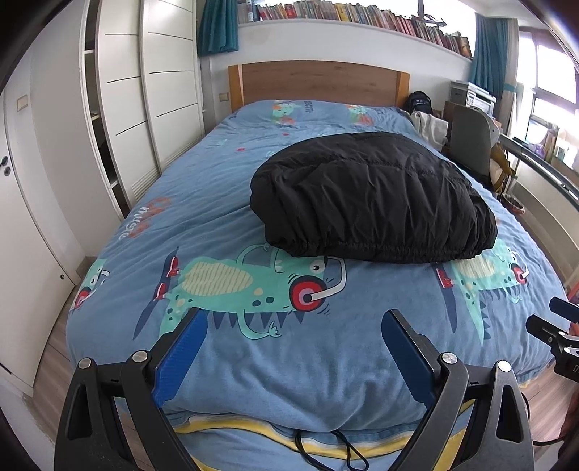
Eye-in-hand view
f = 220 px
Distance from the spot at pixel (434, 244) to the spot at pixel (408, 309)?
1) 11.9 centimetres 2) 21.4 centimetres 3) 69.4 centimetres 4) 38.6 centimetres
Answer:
1)
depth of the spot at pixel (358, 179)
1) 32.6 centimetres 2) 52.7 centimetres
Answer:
1)
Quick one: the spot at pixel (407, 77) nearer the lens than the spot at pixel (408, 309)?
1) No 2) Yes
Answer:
1)
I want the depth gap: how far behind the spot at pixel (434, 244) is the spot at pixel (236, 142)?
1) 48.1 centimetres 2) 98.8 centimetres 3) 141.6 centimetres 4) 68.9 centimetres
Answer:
4)
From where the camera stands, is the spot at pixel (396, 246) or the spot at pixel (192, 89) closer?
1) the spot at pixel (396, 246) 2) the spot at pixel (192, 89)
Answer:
1)
